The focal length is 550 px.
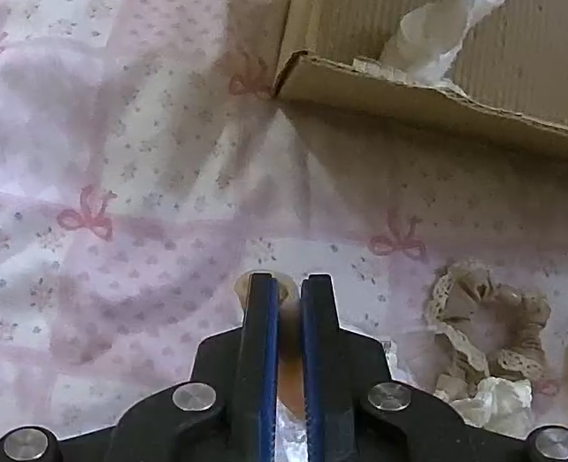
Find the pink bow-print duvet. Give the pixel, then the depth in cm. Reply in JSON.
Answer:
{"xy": [11, 40], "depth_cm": 20.4}

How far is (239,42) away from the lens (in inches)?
8.66

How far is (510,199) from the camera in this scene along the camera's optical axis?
0.764 ft

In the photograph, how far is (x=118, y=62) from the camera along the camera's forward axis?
0.674 ft

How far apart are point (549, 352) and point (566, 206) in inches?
2.77

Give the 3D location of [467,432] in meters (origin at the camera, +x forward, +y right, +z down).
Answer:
(0.075, 0.027, 0.031)

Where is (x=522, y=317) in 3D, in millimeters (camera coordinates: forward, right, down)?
(213, 100, 39)

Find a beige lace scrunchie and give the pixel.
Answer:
(489, 332)

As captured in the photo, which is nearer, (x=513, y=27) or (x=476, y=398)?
(x=476, y=398)

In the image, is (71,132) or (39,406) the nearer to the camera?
(39,406)

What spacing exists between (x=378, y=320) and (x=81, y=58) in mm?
158

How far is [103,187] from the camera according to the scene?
0.20 meters

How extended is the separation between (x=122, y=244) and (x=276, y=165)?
0.224ft

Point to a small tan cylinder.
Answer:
(290, 363)

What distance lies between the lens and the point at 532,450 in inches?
2.72

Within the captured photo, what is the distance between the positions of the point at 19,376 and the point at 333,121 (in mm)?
163

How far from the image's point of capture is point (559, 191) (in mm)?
239

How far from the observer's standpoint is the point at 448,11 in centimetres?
19.6

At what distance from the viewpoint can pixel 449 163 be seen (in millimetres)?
231

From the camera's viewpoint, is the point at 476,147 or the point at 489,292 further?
the point at 476,147
